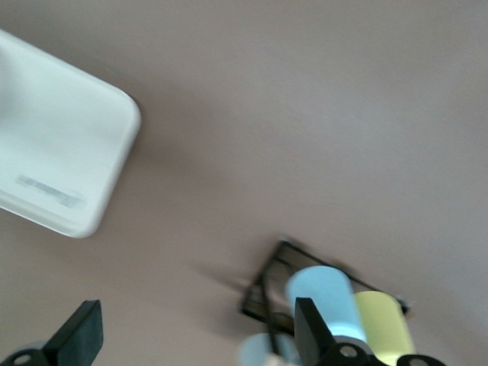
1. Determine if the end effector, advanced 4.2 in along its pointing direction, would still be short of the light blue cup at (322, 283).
Yes
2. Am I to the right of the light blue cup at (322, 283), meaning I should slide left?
No
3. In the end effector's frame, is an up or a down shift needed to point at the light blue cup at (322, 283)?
Down
